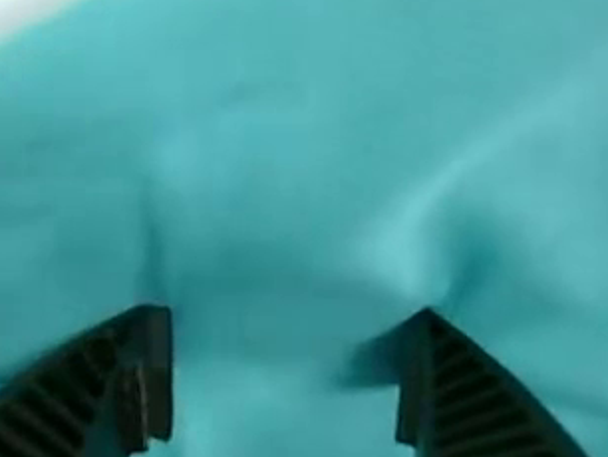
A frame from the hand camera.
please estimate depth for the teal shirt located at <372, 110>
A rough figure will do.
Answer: about 11 centimetres
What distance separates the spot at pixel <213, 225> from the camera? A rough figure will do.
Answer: about 11 centimetres
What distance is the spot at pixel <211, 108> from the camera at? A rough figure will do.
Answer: about 10 centimetres
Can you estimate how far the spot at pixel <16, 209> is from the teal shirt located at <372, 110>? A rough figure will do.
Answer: about 4 centimetres
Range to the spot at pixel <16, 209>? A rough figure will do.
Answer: about 10 centimetres
